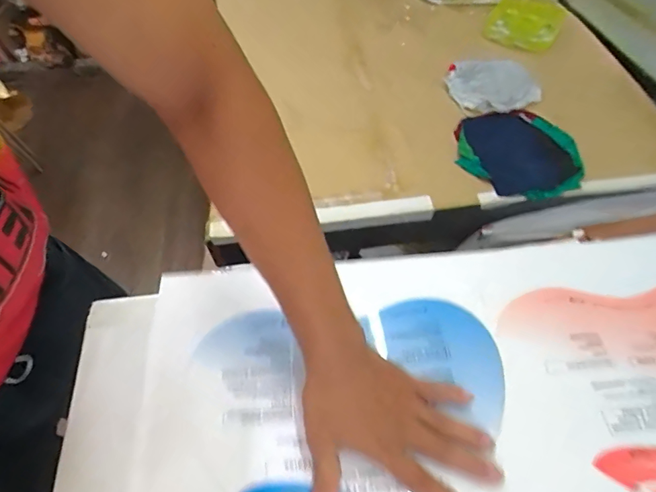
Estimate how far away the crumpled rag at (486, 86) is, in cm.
71.7
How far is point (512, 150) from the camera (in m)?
0.63
